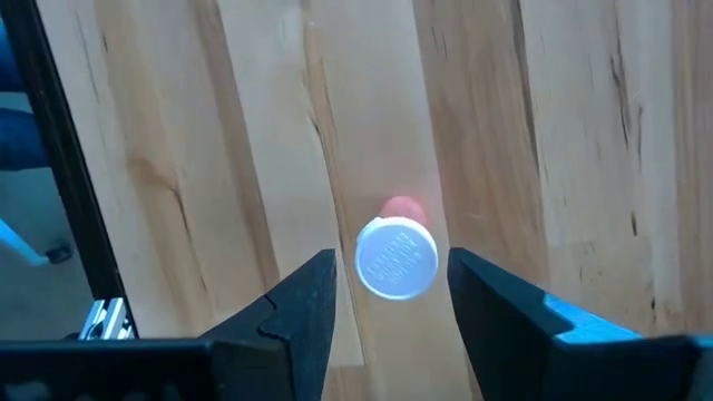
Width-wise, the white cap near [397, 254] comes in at 0.026 meters.
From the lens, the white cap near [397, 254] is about 0.113 meters away.
